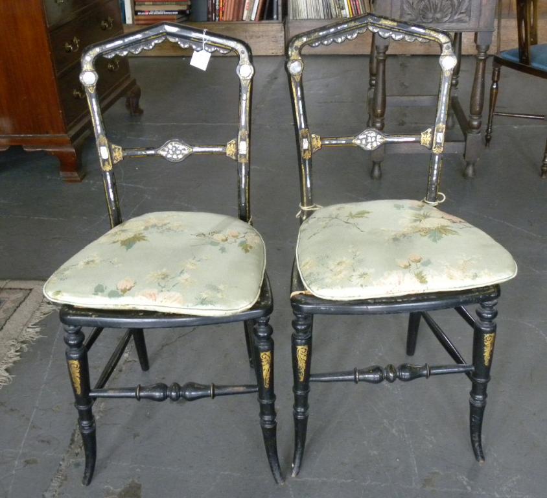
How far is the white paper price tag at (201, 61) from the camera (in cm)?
148.1
